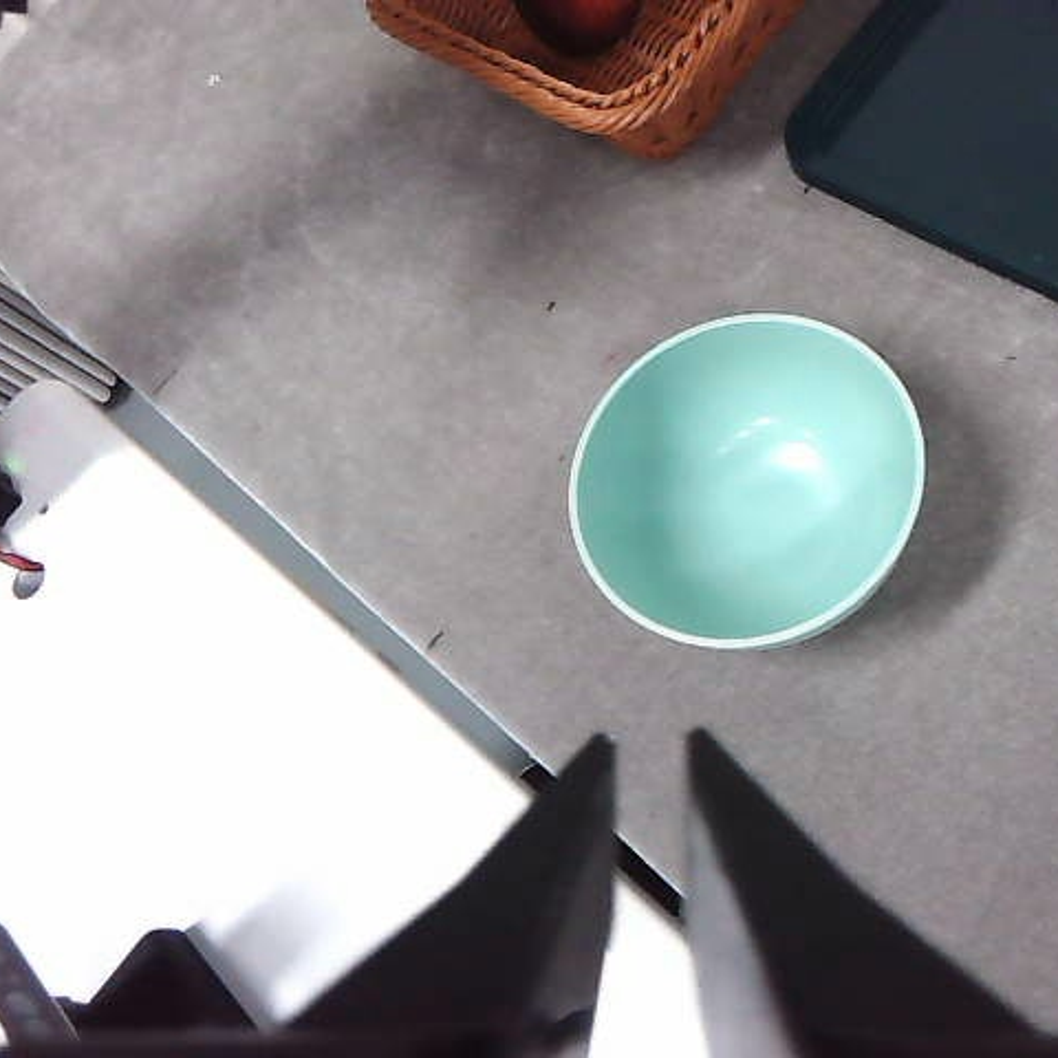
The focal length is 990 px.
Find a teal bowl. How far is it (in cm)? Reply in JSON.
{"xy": [748, 472], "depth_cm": 38.6}
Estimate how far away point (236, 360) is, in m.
0.495
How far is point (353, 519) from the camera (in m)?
0.438
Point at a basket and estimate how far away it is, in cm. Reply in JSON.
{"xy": [655, 89], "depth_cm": 39.1}
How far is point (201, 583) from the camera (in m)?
0.453
